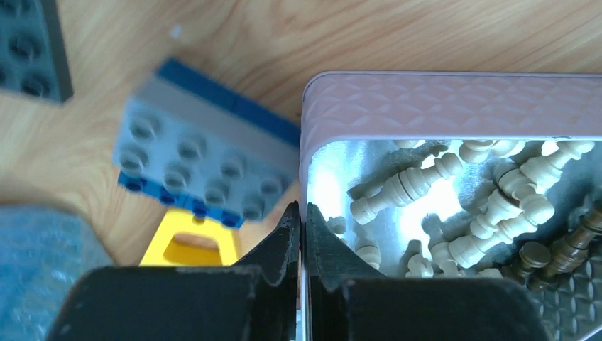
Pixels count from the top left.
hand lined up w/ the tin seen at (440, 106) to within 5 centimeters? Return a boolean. false
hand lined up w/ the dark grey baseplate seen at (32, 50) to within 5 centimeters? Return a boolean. false
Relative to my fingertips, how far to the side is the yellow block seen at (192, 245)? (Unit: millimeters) Best guess: 76 millimeters to the left.
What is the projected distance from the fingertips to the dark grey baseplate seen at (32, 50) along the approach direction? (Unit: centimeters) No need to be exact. Something like 3 centimeters.
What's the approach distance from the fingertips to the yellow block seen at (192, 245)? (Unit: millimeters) 11 millimeters along the approach axis.
